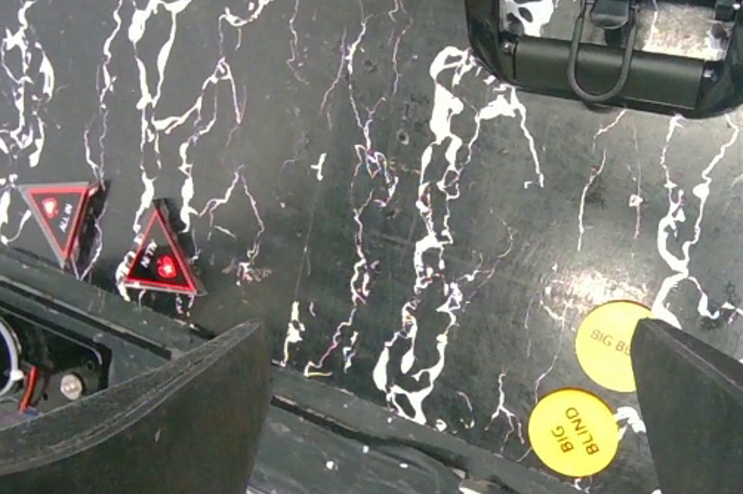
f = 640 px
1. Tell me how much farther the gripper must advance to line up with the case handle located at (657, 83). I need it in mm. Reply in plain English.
Measured along the approach axis, the fingertips are short of the case handle located at (657, 83) by 166 mm.
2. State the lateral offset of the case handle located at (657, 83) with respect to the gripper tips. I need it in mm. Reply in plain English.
Measured sideways from the fingers, the position of the case handle located at (657, 83) is 95 mm right.
